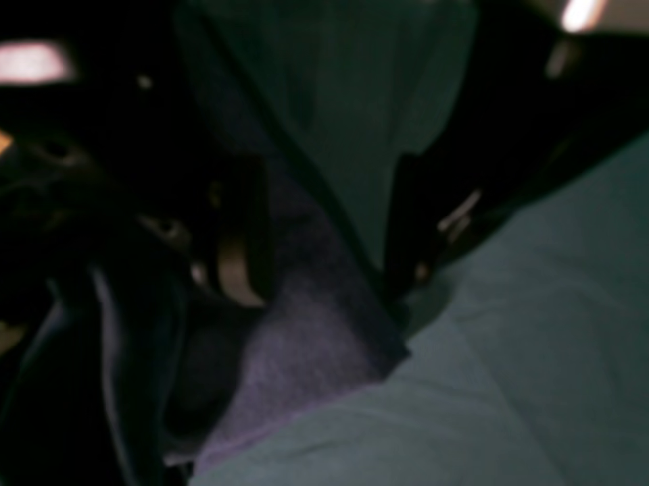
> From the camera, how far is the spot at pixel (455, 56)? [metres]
Roughly 0.161 m.
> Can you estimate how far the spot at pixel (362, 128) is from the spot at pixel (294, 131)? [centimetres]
Roughly 3.6 cm.
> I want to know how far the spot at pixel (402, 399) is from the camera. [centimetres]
Roughly 18.7 cm.
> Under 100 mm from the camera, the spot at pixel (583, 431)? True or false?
False.
